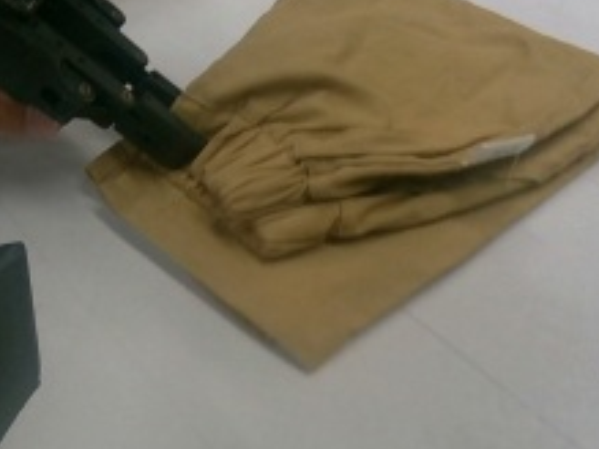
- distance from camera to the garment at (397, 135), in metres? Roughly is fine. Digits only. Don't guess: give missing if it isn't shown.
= 0.26
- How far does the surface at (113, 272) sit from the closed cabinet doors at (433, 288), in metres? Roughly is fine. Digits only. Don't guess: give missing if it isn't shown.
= missing
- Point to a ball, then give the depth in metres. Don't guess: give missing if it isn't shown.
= missing
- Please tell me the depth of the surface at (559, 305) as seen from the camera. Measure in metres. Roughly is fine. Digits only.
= 0.24
